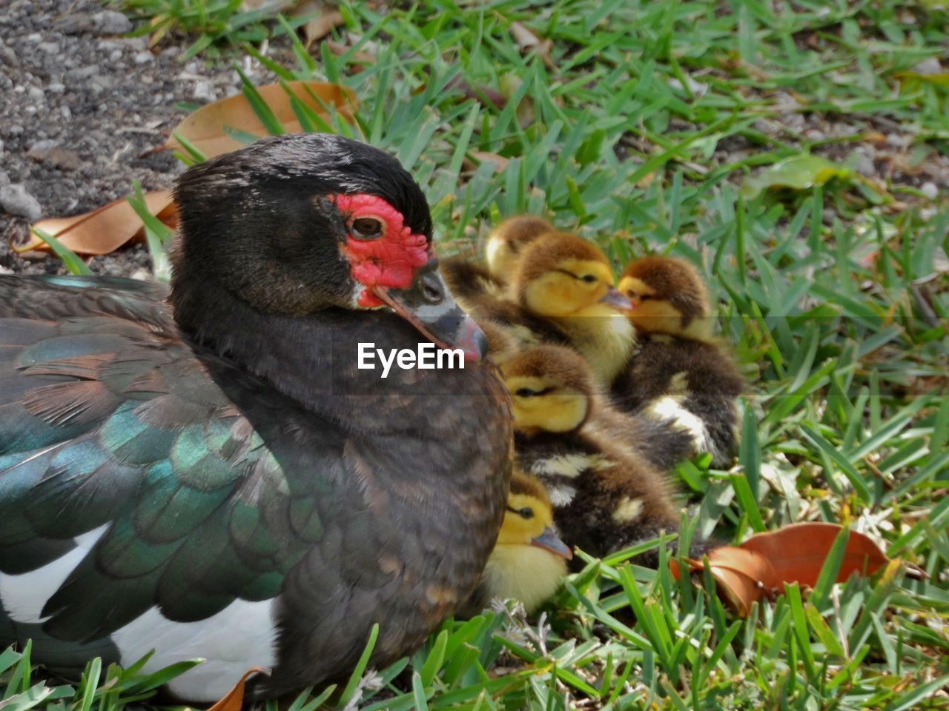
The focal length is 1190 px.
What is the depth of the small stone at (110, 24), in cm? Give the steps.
Opposite edges: (92, 23), (132, 23)
Physical span ≈ 12.9 cm
Apparent span = 132 − 92 = 40 px
Distance = focal length × physical span ÷ apparent span = 1190 × 12.9 ÷ 40 = 383.8 cm
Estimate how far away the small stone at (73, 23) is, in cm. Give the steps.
Opposite edges: (54, 28), (92, 21)
Physical span ≈ 12.5 cm
Apparent span = √((92 − 54)² + (28 − 21)²) = 39 px
Distance = focal length × physical span ÷ apparent span = 1190 × 12.5 ÷ 39 = 381.4 cm
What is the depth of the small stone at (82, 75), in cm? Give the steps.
Opposite edges: (64, 78), (99, 70)
Physical span ≈ 11.1 cm
Apparent span = √((99 − 64)² + (78 − 70)²) = 36 px
Distance = focal length × physical span ÷ apparent span = 1190 × 11.1 ÷ 36 = 366.9 cm
